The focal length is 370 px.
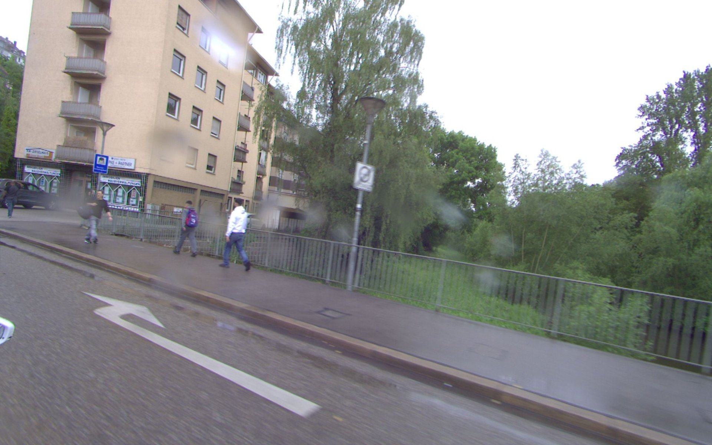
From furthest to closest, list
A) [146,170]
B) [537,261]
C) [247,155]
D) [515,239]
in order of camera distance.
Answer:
1. [247,155]
2. [515,239]
3. [537,261]
4. [146,170]

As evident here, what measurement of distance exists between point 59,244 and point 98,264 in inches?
123

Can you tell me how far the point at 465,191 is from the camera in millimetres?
61620

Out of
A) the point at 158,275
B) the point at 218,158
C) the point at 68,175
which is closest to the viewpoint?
the point at 158,275

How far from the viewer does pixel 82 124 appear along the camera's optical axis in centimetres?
2478

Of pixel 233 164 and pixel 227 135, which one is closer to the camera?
pixel 227 135

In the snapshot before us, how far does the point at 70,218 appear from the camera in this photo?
1998cm

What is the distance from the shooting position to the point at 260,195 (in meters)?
44.2

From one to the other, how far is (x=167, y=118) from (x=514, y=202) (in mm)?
30305

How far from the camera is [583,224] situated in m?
32.9

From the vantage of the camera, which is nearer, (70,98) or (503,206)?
(70,98)

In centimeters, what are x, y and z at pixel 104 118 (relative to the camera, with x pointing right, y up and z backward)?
(-1690, 729, -2440)

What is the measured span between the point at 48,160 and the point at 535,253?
39802 millimetres

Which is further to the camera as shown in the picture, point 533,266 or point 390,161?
point 533,266

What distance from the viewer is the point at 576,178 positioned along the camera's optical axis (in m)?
32.5

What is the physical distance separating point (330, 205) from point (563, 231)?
21.7m

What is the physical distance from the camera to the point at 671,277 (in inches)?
1507

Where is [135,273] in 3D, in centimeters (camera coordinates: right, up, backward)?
(-458, -80, -753)

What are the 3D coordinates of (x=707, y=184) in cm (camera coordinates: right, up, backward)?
(3864, 508, -4040)

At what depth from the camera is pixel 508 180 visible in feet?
122

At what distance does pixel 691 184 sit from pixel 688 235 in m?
9.45

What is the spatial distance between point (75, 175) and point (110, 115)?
5.45 m

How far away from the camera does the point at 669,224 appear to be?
127 ft
